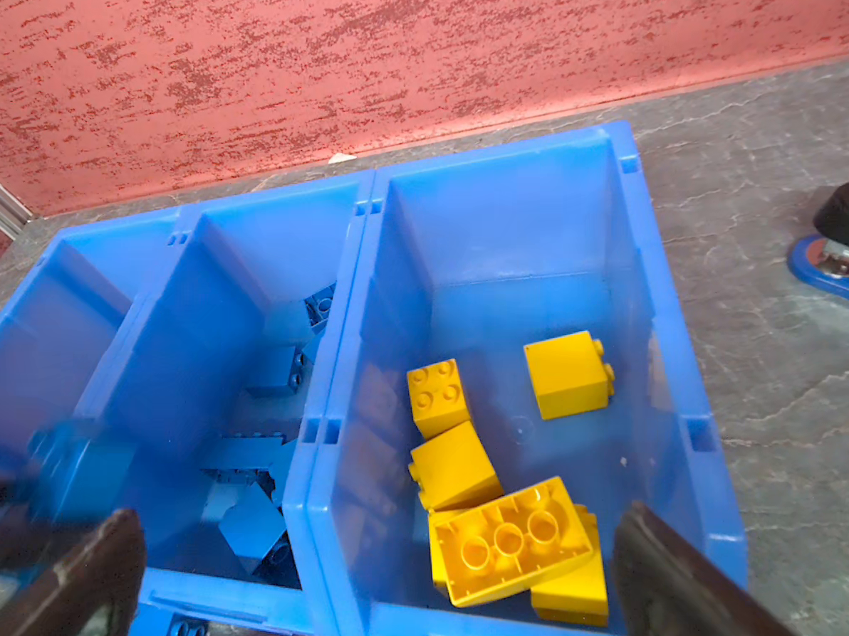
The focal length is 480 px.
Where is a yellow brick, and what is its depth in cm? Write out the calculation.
Location: (454, 470)
Opposite edges: (419, 487), (486, 456)
Size in the image = sqrt((486 - 419)**2 + (487 - 456)**2) = 74 px
Physical size ~ 4.0 cm
Depth = focal length * physical size / size in the image = 480 * 4.0 / 74 = 25.9 cm
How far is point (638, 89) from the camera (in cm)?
46.8
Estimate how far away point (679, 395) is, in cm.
17.4
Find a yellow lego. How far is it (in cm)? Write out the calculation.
Location: (573, 375)
Opposite edges: (532, 383), (610, 365)
Size in the image = sqrt((610 - 532)**2 + (383 - 365)**2) = 80 px
Physical size ~ 4.4 cm
Depth = focal length * physical size / size in the image = 480 * 4.4 / 80 = 26.4 cm
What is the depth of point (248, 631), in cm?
28.1
